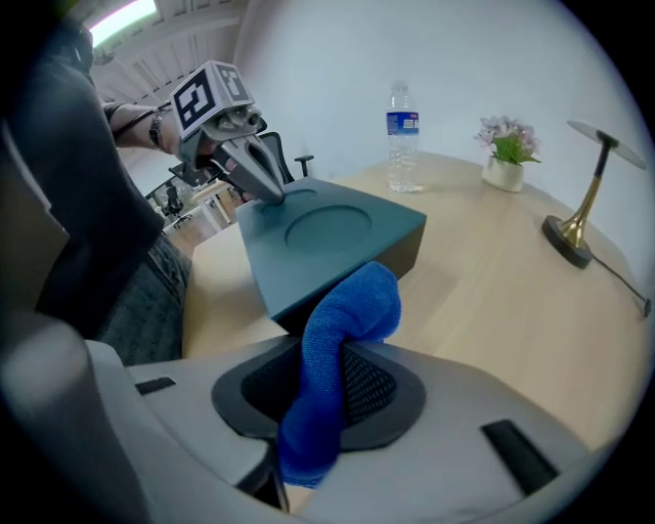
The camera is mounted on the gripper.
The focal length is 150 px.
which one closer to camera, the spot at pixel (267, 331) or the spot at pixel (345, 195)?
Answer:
spot at pixel (267, 331)
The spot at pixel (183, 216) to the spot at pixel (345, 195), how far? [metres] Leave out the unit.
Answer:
4.794
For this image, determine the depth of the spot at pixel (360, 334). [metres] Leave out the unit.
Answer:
0.099
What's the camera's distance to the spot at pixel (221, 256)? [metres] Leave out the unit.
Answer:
0.273
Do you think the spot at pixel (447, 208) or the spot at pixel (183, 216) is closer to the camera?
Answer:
spot at pixel (447, 208)
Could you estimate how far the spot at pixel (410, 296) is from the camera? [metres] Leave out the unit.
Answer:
0.146
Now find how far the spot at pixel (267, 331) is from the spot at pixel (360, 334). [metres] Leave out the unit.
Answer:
0.107
